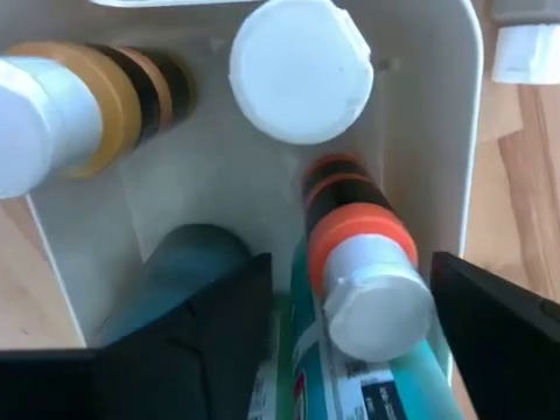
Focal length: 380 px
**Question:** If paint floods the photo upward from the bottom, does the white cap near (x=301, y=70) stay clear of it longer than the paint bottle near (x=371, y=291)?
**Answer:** yes

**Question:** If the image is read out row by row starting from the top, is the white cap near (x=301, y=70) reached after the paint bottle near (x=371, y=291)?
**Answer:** no

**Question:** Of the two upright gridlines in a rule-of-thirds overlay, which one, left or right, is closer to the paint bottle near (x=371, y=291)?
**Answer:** right

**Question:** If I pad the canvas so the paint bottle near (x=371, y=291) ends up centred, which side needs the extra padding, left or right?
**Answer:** right

